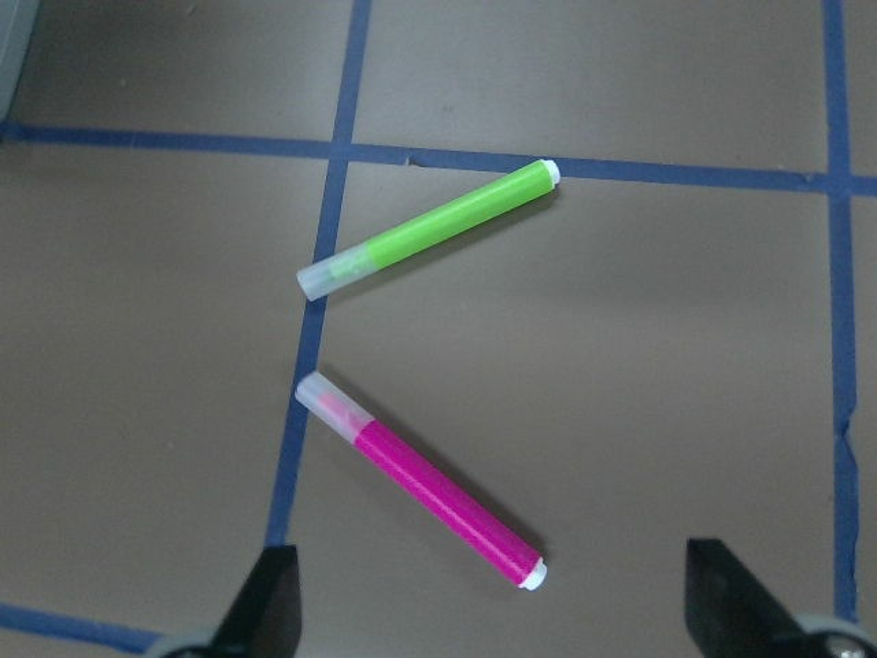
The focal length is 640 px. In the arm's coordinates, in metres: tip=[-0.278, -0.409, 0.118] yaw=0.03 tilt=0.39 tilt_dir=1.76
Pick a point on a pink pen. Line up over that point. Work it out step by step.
Pink pen: at (500, 547)
Spot straight below the gripper: (490, 537)
Error right in the image ~ 0.004 m
Error up in the image ~ -0.004 m
Image right, in the arm's axes = (cos(yaw), sin(yaw)) = (cos(0.03), sin(0.03)) = (1.000, 0.030)
Image up, in the arm's axes = (-sin(yaw), cos(yaw)) = (-0.030, 1.000)
Move = error right * image right + error up * image up = 0.004 * (1.000, 0.030) + (-0.004) * (-0.030, 1.000) = (0.004, -0.004) m
New position = tip + move = (-0.278, -0.409) + (0.004, -0.004) = (-0.274, -0.413) m
Length of the move = sqrt(0.004**2 + (-0.004)**2) = 0.006 m
Lined up to begin with (within 0.02 m)? 0.006 < 0.02, so yes
